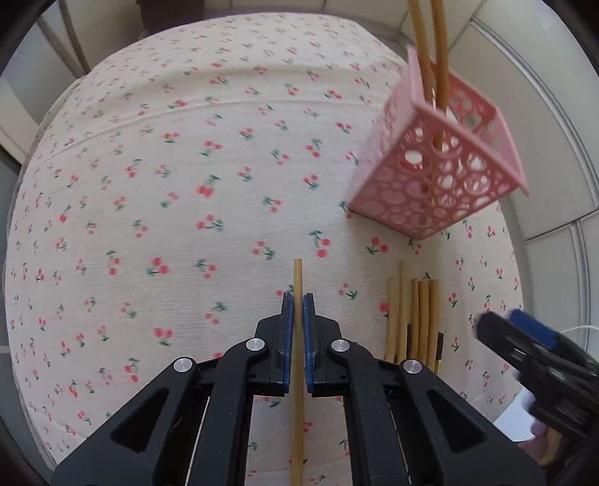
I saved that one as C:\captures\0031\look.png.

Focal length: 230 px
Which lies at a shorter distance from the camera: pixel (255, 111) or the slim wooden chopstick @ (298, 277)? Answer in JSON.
{"answer": "slim wooden chopstick @ (298, 277)"}
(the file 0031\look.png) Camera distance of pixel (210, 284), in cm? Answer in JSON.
{"answer_cm": 13.6}
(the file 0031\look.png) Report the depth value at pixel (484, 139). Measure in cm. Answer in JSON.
{"answer_cm": 10.5}
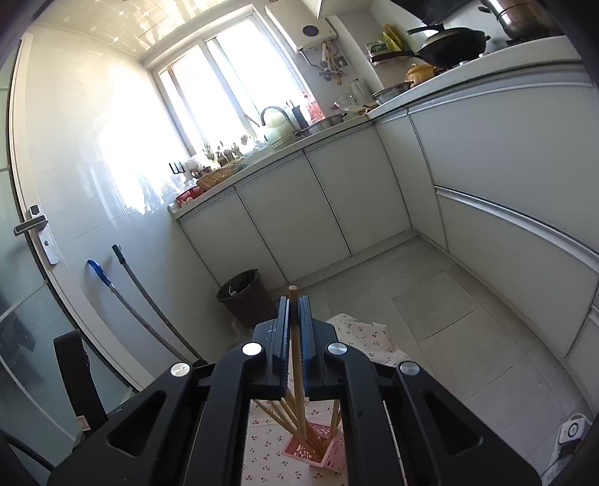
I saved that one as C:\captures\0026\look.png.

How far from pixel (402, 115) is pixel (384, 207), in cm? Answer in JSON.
{"answer_cm": 56.2}
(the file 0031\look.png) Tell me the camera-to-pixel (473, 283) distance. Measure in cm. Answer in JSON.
{"answer_cm": 16.6}
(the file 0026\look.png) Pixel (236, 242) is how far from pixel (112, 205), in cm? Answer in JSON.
{"answer_cm": 70.5}
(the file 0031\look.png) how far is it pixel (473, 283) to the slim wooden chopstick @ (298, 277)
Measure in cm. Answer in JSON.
{"answer_cm": 16.5}
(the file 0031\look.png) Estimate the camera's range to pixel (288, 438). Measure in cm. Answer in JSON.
{"answer_cm": 11.5}
